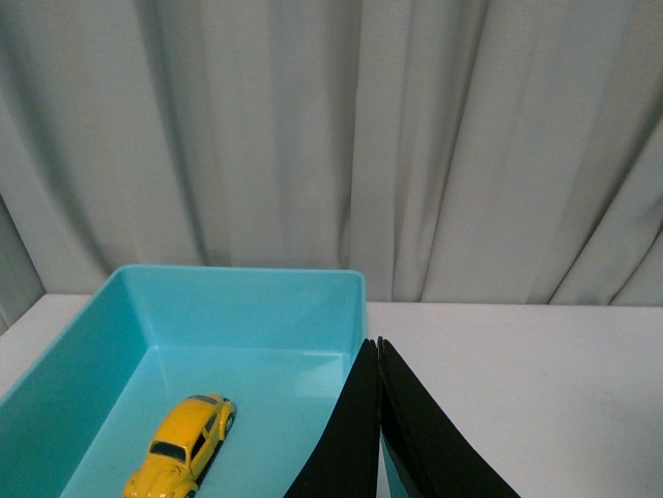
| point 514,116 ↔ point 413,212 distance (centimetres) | 13.0 |
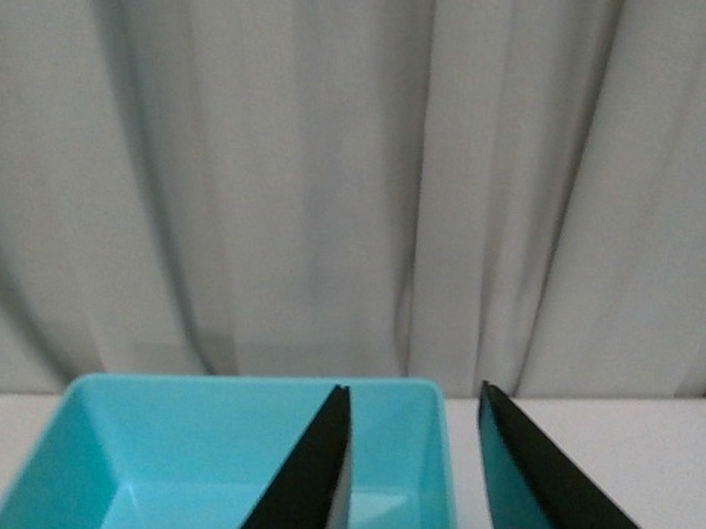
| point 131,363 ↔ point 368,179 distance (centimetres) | 24.2 |
